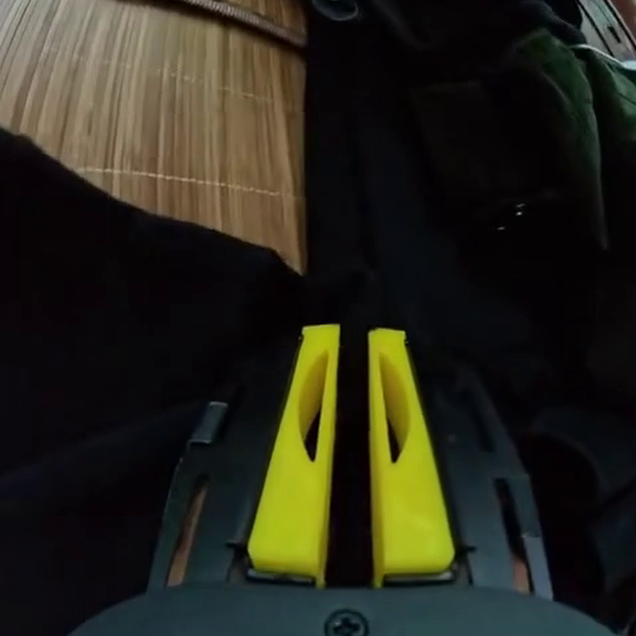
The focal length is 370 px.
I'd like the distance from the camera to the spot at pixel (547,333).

~28.5 cm.

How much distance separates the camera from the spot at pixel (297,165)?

~24.8 cm.

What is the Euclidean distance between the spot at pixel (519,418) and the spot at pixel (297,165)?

~26.7 cm.

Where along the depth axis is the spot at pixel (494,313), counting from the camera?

~28.8 cm.

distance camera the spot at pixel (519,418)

~28.0 cm.

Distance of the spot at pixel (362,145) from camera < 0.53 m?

Yes.

